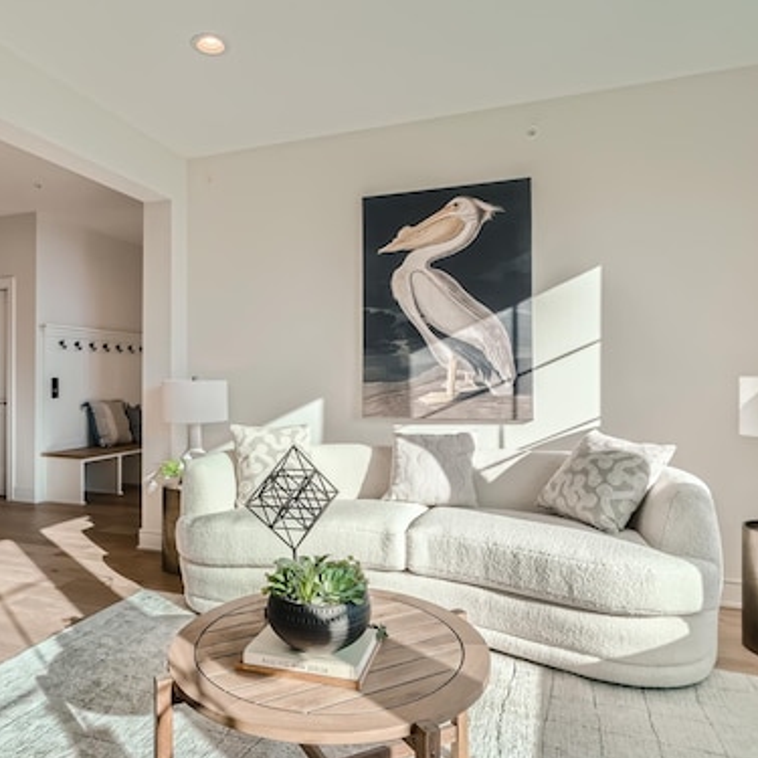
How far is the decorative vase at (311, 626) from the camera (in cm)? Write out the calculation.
Edges: (265, 618), (370, 622)
Physical span ≈ 27.5 cm
Apparent span = √((370 - 265)² + (622 - 618)²) = 105 px
Focal length ≈ 600 px
Depth = focal length · physical span / apparent span = 600 · 27.5 / 105 = 157.1 cm
